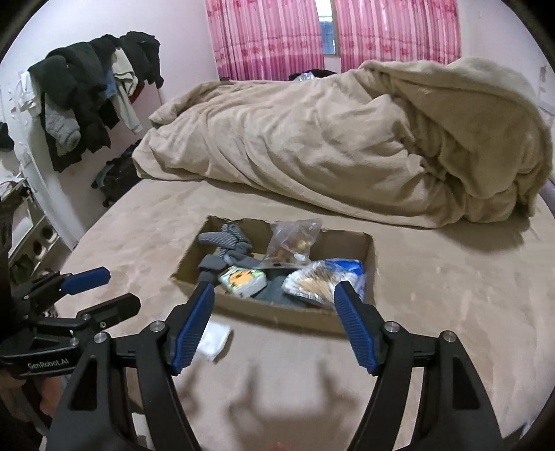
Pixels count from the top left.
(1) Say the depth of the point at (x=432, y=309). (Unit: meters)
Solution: 0.235 meters
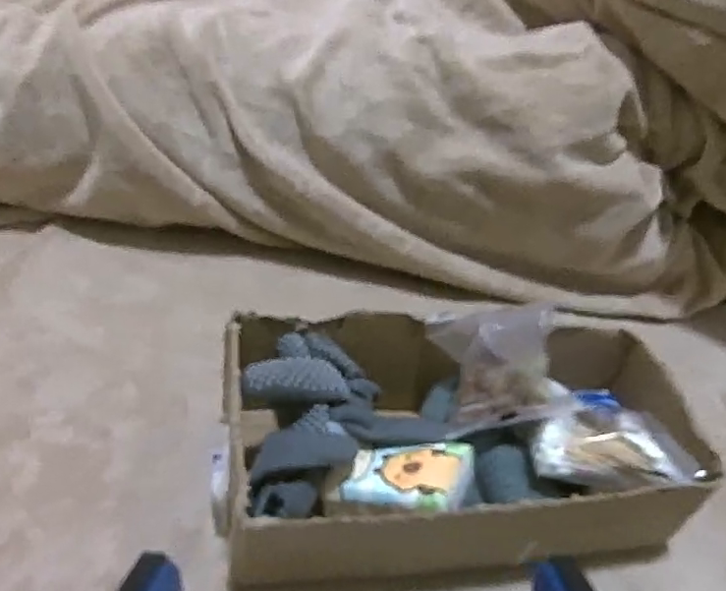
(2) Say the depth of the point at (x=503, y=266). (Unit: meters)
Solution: 0.476 meters
